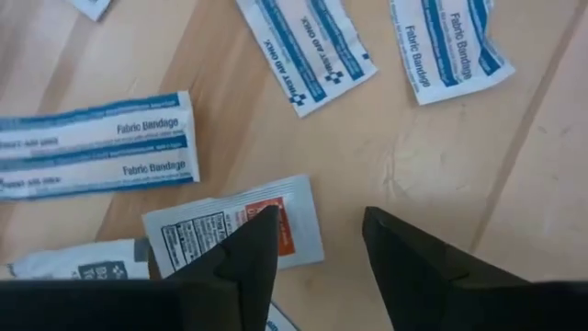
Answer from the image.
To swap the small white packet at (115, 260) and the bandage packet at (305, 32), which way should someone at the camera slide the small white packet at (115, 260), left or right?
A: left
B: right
B
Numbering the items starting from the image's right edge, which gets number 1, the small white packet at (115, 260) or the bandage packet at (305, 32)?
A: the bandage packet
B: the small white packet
A
